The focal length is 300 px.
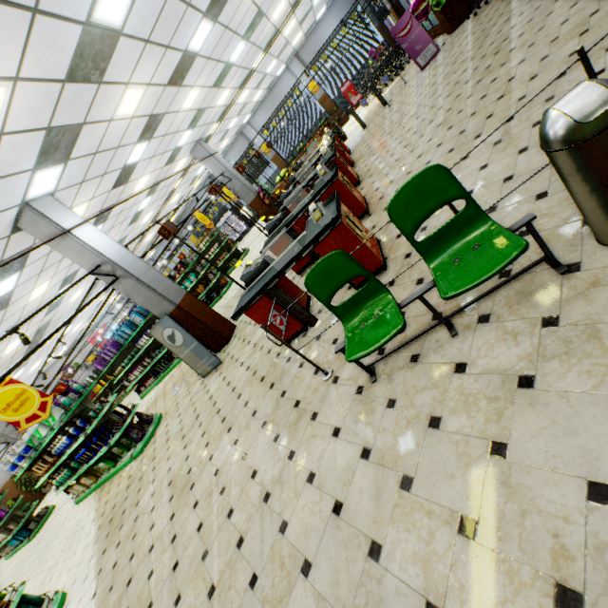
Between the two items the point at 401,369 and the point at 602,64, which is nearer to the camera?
the point at 401,369

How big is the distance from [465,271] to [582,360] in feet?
2.60

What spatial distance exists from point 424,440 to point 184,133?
13.1m

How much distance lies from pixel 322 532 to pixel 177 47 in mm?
9245

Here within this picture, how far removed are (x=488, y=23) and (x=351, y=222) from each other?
8.42 m

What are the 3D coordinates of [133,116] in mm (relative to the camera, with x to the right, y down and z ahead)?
(-4091, -4501, 7293)

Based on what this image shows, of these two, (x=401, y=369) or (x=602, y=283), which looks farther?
(x=401, y=369)

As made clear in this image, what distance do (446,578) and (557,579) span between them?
499 mm

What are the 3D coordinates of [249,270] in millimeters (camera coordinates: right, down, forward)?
(-875, -540, 4867)

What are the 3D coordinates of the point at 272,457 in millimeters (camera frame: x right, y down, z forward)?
(-348, 1678, 3324)

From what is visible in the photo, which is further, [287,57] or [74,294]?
[287,57]

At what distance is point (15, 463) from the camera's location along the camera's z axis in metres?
8.76

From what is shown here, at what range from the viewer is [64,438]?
7551mm

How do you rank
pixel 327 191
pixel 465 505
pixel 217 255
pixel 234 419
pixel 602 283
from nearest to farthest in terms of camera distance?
1. pixel 465 505
2. pixel 602 283
3. pixel 234 419
4. pixel 327 191
5. pixel 217 255

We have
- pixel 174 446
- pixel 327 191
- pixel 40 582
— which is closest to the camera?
pixel 327 191

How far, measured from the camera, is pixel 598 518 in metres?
1.29

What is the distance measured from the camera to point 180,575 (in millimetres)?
3260

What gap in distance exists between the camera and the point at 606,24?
142 inches

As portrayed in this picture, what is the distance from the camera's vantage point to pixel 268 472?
10.5 feet

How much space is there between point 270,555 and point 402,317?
7.30 feet

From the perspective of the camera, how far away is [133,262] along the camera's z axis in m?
7.06

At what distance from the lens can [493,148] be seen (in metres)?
3.80

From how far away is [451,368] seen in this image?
2.29 metres
